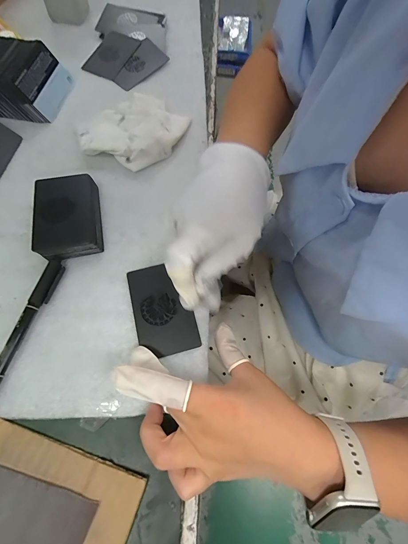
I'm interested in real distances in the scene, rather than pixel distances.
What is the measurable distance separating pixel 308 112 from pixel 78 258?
0.793ft

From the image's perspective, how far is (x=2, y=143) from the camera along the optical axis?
12.30 inches

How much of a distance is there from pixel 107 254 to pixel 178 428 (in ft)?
0.561

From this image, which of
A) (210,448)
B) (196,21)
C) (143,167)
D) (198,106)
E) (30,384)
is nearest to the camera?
(210,448)

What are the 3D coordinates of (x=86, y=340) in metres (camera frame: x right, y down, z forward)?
(-0.102, 0.060, 0.239)

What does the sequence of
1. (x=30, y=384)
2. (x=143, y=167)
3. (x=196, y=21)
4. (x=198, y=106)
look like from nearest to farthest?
(x=30, y=384) < (x=143, y=167) < (x=198, y=106) < (x=196, y=21)

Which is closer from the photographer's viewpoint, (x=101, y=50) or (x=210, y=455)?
(x=210, y=455)

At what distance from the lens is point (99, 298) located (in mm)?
256

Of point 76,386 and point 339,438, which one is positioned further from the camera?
point 76,386

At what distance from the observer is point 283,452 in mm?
188

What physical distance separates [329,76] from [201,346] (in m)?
0.237

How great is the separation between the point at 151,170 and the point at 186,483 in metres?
0.301

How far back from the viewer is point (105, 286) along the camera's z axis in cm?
26.1

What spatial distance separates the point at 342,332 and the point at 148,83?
0.395 meters

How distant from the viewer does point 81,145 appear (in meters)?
0.317

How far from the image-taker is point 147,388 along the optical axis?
18.4 cm

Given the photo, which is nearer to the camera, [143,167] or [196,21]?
[143,167]

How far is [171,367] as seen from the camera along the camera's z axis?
0.773 feet

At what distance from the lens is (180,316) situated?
25.0 cm

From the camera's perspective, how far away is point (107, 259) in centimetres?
27.3

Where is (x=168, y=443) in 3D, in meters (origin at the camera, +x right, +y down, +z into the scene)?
(-0.024, 0.116, 0.188)

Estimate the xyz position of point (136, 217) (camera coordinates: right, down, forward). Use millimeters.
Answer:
(-72, -58, 296)

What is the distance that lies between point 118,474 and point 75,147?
330 mm
